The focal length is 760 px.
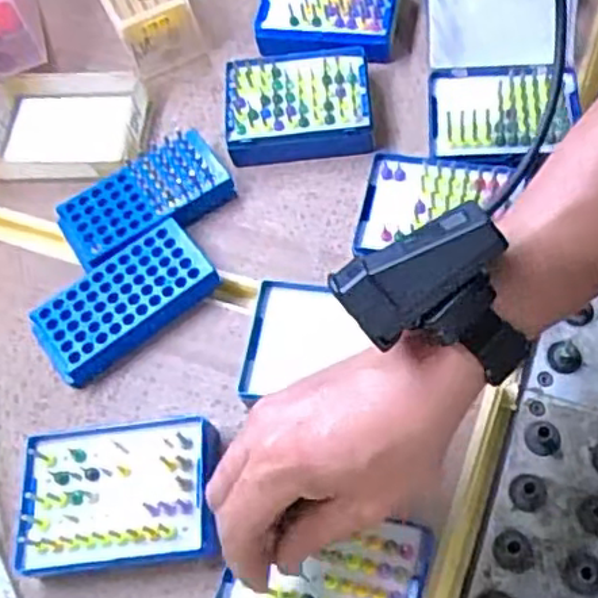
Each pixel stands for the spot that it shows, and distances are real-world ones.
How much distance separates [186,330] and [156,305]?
0.029m

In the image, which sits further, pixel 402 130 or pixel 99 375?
pixel 402 130

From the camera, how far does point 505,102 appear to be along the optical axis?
518 millimetres

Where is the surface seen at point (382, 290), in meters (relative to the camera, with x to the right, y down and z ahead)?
(0.036, -0.004, 0.328)

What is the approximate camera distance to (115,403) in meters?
0.503

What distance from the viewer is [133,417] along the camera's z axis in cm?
49.7

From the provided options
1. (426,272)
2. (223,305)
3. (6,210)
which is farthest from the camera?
(6,210)

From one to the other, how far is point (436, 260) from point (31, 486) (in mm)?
279

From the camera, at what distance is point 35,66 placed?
23.99 inches

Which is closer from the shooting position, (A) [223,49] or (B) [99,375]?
(B) [99,375]

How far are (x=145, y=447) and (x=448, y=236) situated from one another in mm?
231

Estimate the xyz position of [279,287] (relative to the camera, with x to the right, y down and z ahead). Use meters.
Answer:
(-0.012, -0.008, 0.488)

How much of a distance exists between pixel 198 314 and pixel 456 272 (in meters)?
0.242

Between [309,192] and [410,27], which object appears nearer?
[309,192]

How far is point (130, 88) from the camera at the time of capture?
23.97 inches

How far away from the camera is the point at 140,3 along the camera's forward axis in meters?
0.594

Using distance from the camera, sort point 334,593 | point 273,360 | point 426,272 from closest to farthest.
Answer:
point 426,272, point 334,593, point 273,360

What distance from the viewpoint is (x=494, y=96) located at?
51.1cm

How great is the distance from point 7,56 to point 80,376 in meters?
0.266

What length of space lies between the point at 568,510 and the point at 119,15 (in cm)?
47.8

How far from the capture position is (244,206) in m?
0.554

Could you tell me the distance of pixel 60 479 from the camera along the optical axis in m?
0.458

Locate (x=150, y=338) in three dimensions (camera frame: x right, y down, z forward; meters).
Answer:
(-0.097, 0.026, 0.516)
